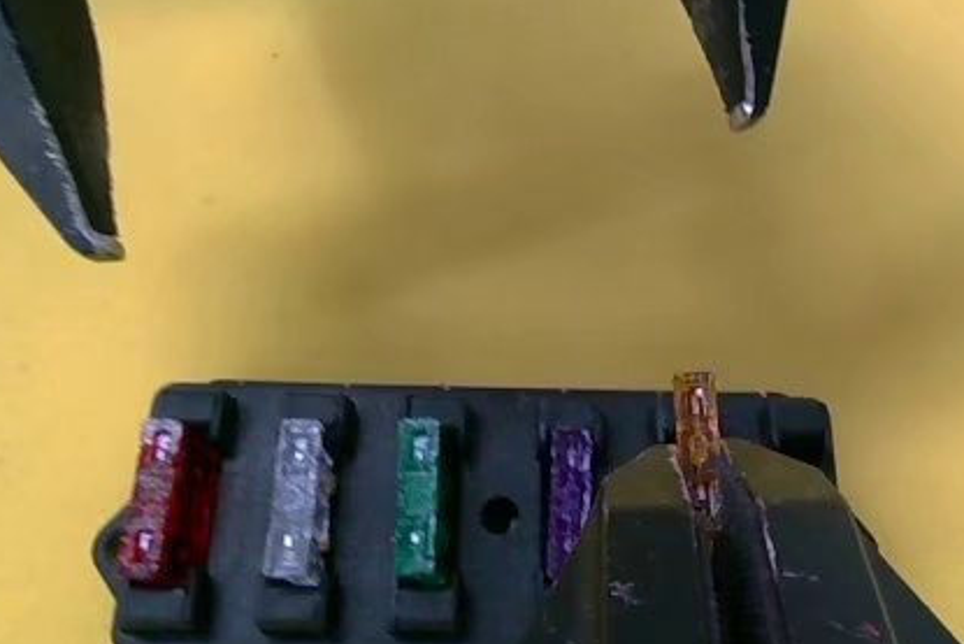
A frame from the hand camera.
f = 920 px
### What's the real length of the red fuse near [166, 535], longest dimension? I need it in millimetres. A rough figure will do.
Approx. 21 mm

